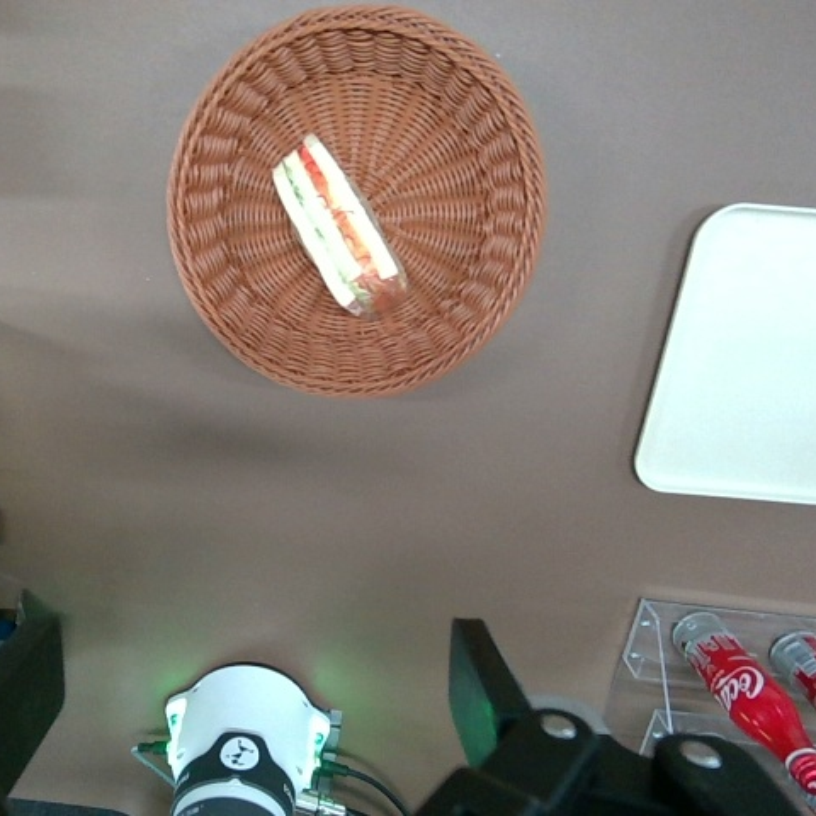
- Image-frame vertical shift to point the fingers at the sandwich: up
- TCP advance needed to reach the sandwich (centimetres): 34.3
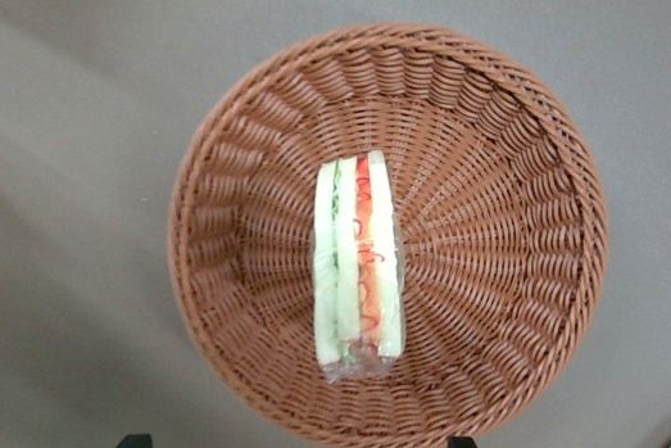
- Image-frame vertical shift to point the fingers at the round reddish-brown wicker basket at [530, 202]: up
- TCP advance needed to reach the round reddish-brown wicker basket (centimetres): 20.5
